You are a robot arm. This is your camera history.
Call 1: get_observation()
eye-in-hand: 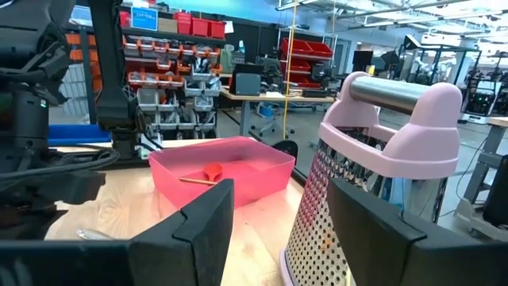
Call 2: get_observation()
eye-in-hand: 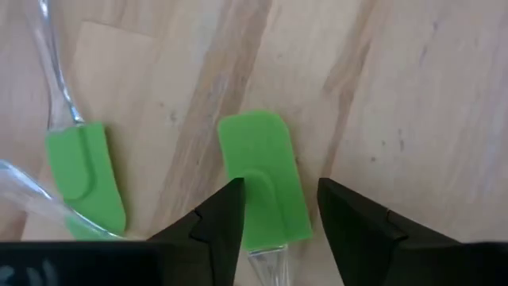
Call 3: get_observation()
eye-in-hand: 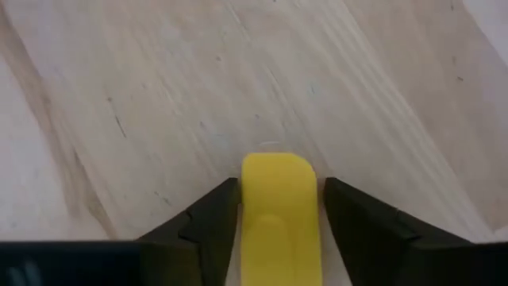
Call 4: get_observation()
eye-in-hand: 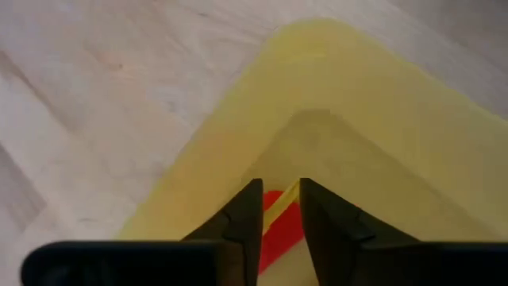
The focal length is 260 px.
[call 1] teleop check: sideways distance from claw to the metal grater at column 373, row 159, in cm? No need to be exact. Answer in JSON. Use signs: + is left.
{"left_cm": -7}
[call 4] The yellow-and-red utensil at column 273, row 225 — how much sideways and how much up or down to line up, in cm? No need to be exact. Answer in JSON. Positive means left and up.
{"left_cm": 0, "up_cm": -3}
